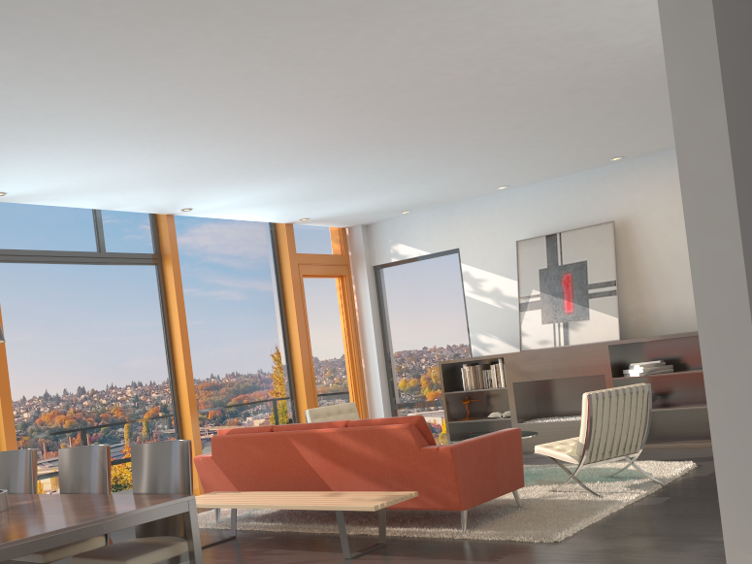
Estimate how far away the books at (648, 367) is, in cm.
915.8
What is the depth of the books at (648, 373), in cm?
915.7
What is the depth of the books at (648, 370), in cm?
915.8
